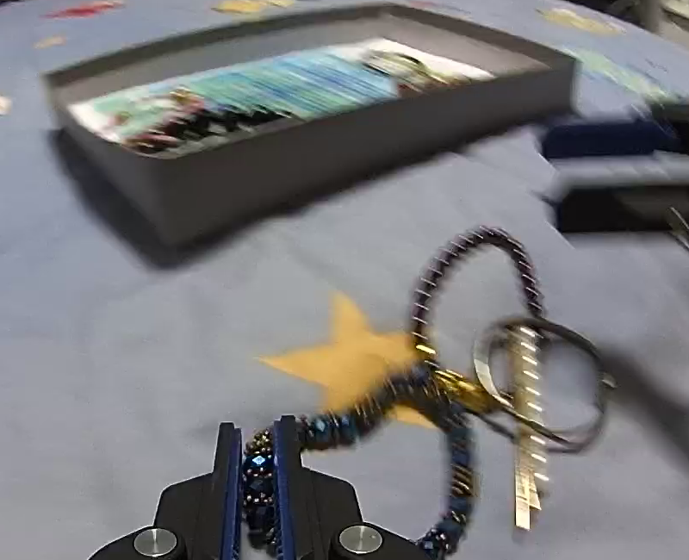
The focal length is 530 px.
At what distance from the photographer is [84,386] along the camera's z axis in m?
0.131

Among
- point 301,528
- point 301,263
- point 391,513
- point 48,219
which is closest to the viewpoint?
point 301,528

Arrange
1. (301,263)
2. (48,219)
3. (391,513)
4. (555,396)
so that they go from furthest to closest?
(48,219) → (301,263) → (555,396) → (391,513)

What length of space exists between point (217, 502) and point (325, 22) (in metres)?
0.389

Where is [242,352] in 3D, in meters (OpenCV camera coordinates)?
(-0.029, 0.021, 0.148)

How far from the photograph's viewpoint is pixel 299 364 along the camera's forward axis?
14.6 cm

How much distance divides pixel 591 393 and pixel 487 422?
0.128ft

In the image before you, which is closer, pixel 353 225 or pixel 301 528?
pixel 301 528

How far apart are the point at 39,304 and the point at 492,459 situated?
15.2cm

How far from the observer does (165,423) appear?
12.6 centimetres

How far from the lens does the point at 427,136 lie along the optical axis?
0.786 ft

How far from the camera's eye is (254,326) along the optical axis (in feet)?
0.512

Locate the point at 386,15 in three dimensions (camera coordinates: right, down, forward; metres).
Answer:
(0.043, -0.228, 0.419)

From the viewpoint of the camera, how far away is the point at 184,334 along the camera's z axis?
15.1 centimetres

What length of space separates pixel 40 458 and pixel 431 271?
13.2 cm

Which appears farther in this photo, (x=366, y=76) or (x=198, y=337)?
(x=366, y=76)

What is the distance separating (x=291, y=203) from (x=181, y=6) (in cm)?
55.1

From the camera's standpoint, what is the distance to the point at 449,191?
221mm

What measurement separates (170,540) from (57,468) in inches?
2.14

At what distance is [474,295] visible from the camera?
0.174 m

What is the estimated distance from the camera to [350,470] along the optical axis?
0.125 metres

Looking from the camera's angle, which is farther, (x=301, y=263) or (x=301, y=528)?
(x=301, y=263)

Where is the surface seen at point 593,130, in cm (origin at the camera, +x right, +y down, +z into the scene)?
(10.3, -6.1, 19.3)
